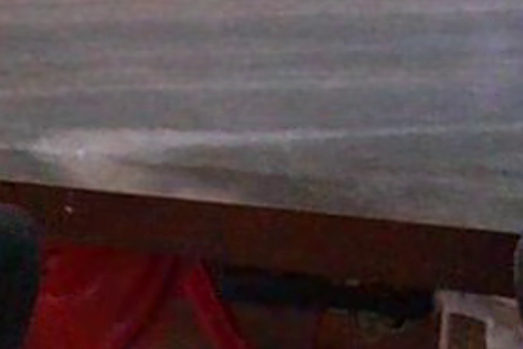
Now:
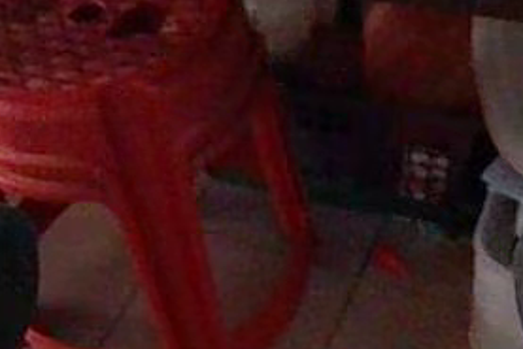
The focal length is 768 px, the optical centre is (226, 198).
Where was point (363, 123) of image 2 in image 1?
hidden
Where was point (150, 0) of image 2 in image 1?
hidden
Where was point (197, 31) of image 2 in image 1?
hidden
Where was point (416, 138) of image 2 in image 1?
hidden
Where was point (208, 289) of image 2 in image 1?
out of view
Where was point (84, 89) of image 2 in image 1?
out of view
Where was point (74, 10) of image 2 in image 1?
out of view
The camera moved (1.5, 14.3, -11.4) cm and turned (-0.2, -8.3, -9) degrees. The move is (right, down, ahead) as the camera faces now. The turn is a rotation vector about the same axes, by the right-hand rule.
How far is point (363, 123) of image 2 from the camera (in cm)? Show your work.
Same point in image 1: hidden, so can't triangulate
Depth ≈ 97.7 cm
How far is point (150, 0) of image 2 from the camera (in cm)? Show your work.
Same point in image 1: hidden, so can't triangulate
Depth ≈ 70.1 cm
